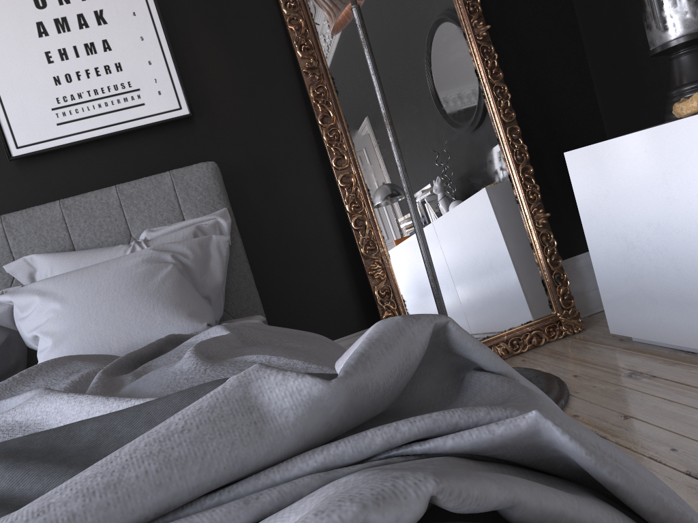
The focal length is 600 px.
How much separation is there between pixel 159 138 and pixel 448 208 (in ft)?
4.55

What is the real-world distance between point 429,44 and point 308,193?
37.3 inches

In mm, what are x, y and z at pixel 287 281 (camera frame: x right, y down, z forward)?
(-292, 38, 2895)

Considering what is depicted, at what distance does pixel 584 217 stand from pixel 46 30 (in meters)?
2.45

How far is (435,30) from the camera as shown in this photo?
2972 millimetres

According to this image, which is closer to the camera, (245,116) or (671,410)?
(671,410)

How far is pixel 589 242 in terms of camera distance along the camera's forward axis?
105 inches

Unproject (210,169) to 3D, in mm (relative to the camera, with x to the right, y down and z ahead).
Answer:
(-608, -457, 2647)

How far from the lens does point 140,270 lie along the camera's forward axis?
82.3 inches

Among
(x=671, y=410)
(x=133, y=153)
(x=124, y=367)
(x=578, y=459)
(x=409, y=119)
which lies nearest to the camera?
(x=578, y=459)

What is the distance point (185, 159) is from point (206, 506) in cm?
243

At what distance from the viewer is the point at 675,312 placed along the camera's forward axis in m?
2.30

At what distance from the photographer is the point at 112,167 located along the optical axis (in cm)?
269

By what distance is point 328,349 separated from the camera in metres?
1.75

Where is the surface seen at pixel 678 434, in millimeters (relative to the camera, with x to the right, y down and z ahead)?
(976, 478, 1790)

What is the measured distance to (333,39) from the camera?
2854 mm

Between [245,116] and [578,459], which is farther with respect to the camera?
[245,116]

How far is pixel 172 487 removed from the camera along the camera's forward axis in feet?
1.67

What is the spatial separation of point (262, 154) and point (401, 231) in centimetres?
75

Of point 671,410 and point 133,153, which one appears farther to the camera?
point 133,153

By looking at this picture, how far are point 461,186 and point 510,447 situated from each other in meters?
2.50

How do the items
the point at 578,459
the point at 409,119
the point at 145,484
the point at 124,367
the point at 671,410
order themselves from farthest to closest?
1. the point at 409,119
2. the point at 671,410
3. the point at 124,367
4. the point at 578,459
5. the point at 145,484

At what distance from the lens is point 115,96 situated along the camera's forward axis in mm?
2638
